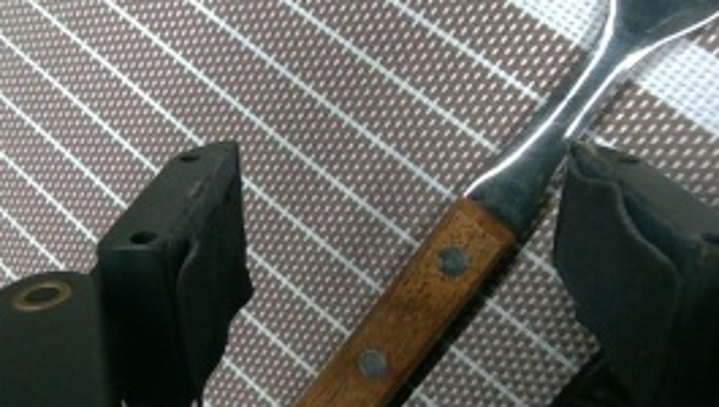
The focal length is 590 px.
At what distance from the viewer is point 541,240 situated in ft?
0.381

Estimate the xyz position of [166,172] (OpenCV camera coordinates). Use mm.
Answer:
(-31, -5, 95)

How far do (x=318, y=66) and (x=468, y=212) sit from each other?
1.85 inches

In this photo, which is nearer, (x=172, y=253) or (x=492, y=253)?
(x=172, y=253)

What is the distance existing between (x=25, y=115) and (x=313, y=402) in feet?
0.355

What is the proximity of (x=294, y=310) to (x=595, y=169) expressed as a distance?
74 mm

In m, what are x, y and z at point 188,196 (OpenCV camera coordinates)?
(-0.025, -0.001, 0.086)

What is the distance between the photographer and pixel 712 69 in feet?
0.345

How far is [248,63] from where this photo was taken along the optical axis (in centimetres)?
13.5

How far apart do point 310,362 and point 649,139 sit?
8.4cm

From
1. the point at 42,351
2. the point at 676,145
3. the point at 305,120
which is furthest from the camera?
the point at 305,120

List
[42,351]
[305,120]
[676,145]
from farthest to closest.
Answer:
[305,120]
[676,145]
[42,351]

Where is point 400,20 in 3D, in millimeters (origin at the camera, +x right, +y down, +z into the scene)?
(8, -38, 123)

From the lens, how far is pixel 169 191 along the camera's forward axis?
0.088 m

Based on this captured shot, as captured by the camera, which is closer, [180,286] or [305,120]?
[180,286]

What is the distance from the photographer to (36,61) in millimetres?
155

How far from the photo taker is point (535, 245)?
11.6 centimetres

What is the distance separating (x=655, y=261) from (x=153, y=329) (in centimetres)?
6.5

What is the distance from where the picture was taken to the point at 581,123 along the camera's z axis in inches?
4.41

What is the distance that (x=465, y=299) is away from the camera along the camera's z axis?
0.373 feet

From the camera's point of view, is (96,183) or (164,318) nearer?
(164,318)

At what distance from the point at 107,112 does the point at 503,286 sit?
0.105m

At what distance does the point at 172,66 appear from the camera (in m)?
0.142
